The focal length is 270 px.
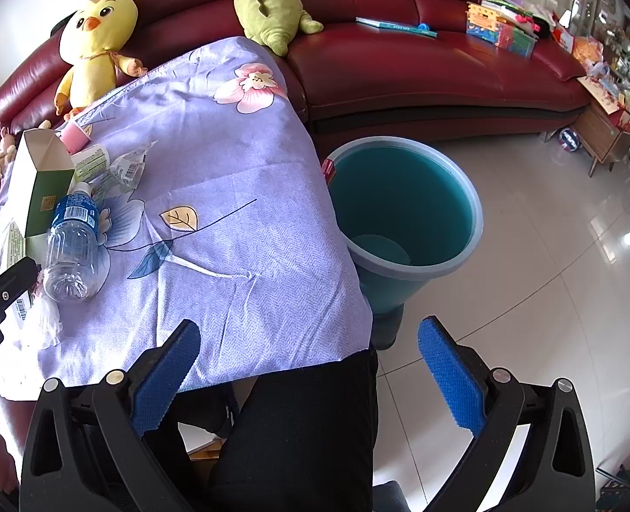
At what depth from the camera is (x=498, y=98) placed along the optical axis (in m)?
0.647

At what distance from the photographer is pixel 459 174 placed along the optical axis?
0.343 meters

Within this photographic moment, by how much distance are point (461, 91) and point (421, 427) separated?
0.969 m

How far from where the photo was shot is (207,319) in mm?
195

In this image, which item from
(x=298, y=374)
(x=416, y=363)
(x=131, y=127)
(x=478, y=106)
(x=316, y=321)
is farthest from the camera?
(x=478, y=106)

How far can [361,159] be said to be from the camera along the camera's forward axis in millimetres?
393

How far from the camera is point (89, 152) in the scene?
0.255 meters

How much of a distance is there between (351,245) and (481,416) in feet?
0.791

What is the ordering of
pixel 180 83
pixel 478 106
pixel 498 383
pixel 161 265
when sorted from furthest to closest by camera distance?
pixel 478 106, pixel 180 83, pixel 161 265, pixel 498 383

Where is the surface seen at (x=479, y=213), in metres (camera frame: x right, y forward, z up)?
(0.224, 0.309, 0.056)

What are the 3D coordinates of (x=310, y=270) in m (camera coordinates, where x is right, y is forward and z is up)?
(-0.004, 0.213, -0.012)

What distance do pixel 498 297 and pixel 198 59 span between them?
1050 millimetres

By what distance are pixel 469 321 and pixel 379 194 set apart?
486 mm

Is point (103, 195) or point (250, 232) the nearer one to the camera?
point (250, 232)

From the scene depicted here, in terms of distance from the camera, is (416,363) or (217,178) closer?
(217,178)

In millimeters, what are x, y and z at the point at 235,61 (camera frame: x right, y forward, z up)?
(-150, 392, 371)

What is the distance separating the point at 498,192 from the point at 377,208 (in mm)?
739

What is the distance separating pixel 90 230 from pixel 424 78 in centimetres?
82.2

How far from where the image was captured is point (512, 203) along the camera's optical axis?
83.9 cm

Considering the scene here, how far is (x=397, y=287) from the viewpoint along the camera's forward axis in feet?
1.136

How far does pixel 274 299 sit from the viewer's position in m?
0.201

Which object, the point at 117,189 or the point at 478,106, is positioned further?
the point at 478,106

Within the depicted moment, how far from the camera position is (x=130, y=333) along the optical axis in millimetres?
188
